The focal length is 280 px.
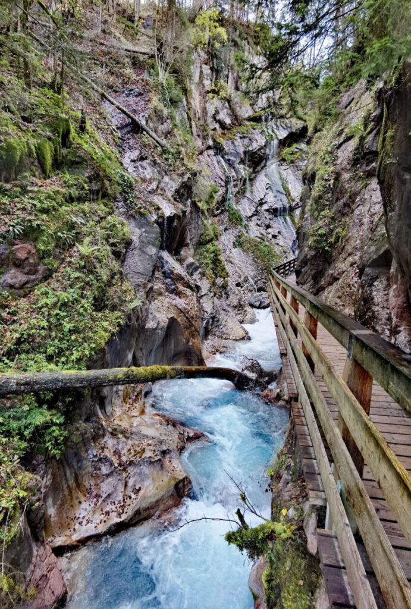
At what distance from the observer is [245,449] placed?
21.6 feet

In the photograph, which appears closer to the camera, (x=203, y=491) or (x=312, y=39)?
(x=312, y=39)

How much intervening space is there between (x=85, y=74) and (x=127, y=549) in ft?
37.5

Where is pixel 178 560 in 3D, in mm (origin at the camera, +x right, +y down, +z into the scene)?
(-433, 4138, 4473)

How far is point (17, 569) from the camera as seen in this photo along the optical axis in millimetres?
3381

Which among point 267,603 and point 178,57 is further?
point 178,57

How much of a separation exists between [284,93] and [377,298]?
3833 millimetres

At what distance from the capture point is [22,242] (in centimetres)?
550

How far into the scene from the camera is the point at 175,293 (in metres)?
9.59

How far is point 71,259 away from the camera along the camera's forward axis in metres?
6.06

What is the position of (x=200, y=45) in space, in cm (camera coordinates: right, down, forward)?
(-34, -1859, 1986)

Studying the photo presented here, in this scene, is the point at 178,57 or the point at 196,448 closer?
the point at 196,448

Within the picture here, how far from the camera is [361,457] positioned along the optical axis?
196 centimetres

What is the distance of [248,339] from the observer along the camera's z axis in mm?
13344

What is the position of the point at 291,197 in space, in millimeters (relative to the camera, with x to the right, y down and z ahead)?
(8195, -10201, 26297)

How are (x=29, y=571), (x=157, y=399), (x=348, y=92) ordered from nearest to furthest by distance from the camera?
(x=29, y=571), (x=157, y=399), (x=348, y=92)

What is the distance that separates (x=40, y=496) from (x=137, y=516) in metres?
1.71

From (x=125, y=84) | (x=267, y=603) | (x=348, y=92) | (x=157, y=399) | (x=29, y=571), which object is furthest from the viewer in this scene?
(x=125, y=84)

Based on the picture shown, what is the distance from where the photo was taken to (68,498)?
4.52 m

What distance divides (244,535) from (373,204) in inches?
312

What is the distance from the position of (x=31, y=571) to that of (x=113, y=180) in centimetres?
893

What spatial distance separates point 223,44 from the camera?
21688 millimetres

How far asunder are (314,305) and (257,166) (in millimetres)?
26292
